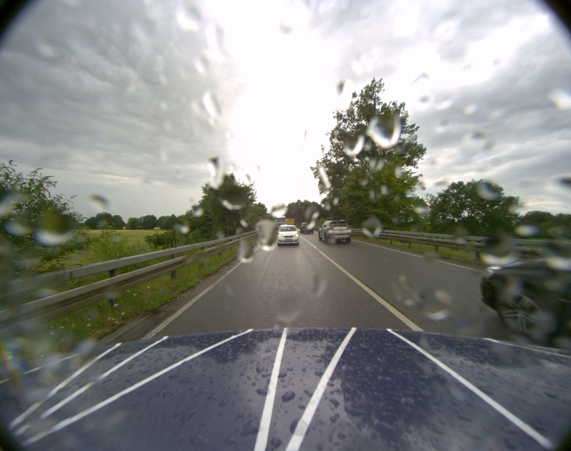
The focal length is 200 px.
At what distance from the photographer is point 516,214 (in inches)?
1151

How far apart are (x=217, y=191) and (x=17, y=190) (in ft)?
68.2

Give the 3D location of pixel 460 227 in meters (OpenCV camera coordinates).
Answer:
(26.30, -0.02, 30.30)

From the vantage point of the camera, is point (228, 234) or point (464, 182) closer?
point (228, 234)

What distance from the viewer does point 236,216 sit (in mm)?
26950

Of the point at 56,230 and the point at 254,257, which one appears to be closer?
the point at 56,230

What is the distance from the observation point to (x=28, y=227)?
3.75 meters

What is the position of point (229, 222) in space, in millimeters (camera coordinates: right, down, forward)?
(-7587, -696, 26824)

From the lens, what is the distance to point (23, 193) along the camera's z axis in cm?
388

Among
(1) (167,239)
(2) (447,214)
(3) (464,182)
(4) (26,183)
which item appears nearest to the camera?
(4) (26,183)

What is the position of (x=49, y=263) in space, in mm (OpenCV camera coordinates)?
(-4697, 715, 3975)

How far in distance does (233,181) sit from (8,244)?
74.1 feet

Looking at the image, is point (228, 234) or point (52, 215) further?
point (228, 234)

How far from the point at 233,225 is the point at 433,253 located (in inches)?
972

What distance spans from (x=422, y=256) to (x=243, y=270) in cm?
792

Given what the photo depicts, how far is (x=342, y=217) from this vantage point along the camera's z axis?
37.6m

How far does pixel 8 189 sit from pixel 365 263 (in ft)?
32.1

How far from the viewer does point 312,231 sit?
1155 inches

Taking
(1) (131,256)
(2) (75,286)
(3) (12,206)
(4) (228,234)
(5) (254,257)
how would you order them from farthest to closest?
(4) (228,234), (5) (254,257), (1) (131,256), (3) (12,206), (2) (75,286)

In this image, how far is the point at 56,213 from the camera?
13.9ft

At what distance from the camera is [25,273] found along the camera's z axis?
3.80 meters

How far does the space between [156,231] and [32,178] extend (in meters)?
21.0

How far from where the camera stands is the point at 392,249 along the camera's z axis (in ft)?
37.3
